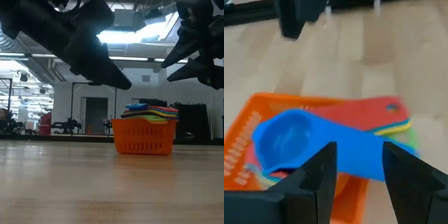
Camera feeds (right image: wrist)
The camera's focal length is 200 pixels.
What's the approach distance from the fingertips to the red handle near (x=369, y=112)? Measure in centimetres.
6.3
